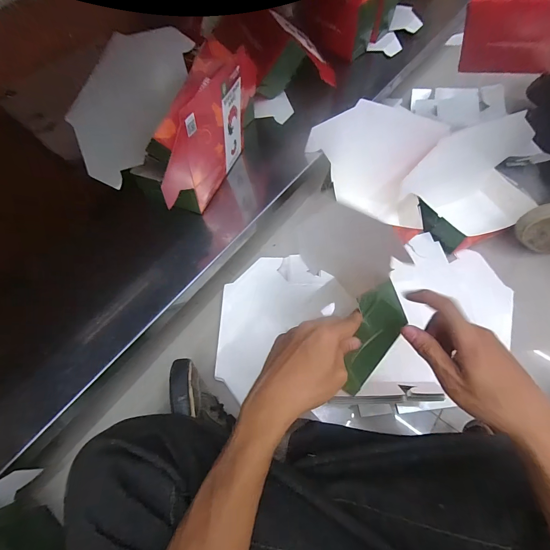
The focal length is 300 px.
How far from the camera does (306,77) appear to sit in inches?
24.75

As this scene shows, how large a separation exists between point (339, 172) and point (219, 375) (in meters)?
0.440

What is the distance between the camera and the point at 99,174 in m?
0.460

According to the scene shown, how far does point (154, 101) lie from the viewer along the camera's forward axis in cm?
50.1

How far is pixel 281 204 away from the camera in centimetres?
61.2

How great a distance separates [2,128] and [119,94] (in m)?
0.300

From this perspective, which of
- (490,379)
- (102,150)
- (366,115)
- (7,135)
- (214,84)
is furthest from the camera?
(7,135)

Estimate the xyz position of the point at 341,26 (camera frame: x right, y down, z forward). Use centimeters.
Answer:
(14.4, -53.7, 65.7)

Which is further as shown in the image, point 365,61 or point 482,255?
point 365,61

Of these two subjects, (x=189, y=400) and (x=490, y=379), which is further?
(x=189, y=400)

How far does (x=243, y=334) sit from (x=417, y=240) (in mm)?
382

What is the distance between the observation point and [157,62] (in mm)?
493

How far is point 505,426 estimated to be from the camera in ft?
0.821

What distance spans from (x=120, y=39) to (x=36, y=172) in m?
0.356

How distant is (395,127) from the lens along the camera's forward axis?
533 millimetres

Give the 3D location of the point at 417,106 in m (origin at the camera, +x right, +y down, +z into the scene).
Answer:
(0.369, -0.436, 0.788)

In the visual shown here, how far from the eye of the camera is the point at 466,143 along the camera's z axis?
24.59 inches

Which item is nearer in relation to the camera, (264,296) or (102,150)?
(102,150)

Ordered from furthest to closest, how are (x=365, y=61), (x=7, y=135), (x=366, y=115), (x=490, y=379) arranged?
(x=365, y=61), (x=7, y=135), (x=366, y=115), (x=490, y=379)

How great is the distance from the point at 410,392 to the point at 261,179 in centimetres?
52.0

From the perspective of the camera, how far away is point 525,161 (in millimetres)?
638

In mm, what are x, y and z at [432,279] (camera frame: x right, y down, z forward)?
(285, 9, 550)

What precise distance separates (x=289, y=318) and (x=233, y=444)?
320mm
